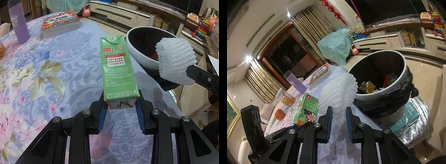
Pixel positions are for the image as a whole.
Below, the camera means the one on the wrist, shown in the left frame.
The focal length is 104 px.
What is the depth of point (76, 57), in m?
0.230
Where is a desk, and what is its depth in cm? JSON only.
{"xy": [41, 74], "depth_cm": 18.4}
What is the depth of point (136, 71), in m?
0.215
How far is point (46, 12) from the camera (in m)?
1.678
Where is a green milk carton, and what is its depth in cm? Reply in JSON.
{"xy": [117, 70], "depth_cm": 10.0}
